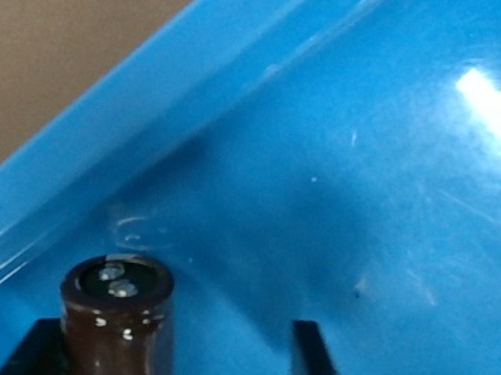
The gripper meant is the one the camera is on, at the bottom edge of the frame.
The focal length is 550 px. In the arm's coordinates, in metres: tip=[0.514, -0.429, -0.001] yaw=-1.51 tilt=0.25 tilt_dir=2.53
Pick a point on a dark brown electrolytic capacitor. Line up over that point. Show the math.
Dark brown electrolytic capacitor: pixel (118, 325)
Going straight down, the gripper lands at: (175, 363)
Offset right in the picture ≈ -0.004 m
Offset up in the picture ≈ 0.036 m
Picture right, in the arm's axes = (cos(yaw), sin(yaw)) = (cos(-1.51), sin(-1.51)) = (0.061, -0.998)
Picture up, in the arm's axes = (-sin(yaw), cos(yaw)) = (0.998, 0.061)
Move = offset right × picture right + offset up × picture up = -0.004 × (0.061, -0.998) + 0.036 × (0.998, 0.061) = (0.036, 0.006) m
Goal = tip + move = (0.514, -0.429) + (0.036, 0.006) = (0.550, -0.423) m
Distance to move = √(0.036² + 0.006²) = 0.036 m
Lined up before the move (within 0.02 m)? 0.036 ≥ 0.02, so no
